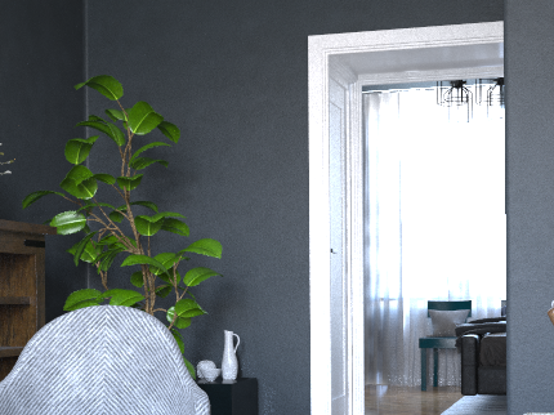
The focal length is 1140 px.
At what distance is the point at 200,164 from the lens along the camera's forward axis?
656 centimetres

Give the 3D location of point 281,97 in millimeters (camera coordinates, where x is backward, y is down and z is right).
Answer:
(-6459, -612, 24)

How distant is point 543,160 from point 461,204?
18.9 ft

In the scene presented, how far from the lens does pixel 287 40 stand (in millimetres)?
6473

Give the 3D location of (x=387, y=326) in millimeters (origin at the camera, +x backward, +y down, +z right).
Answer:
(-10750, 1126, 1039)

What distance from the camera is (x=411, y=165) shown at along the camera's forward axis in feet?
35.4

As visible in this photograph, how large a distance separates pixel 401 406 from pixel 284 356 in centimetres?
252

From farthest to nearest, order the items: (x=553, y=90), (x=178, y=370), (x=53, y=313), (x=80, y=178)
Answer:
(x=53, y=313) > (x=80, y=178) > (x=553, y=90) > (x=178, y=370)

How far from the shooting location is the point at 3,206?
19.0 feet

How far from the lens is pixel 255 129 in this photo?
6484mm

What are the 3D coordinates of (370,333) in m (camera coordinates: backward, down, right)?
(-10.86, 1.20, 0.89)

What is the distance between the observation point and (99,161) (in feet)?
22.1

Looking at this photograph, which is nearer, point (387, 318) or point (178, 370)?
point (178, 370)

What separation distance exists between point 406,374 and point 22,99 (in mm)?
5734

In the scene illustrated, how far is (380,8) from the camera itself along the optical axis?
635cm

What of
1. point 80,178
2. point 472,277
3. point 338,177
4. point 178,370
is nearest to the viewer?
point 178,370

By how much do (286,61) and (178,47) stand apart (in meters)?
0.65

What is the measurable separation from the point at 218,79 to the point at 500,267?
483 centimetres

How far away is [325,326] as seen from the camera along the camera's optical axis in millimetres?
6269

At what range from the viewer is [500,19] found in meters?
6.17

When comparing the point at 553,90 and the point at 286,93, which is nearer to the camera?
the point at 553,90

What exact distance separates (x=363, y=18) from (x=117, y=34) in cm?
146

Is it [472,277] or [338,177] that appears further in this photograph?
[472,277]
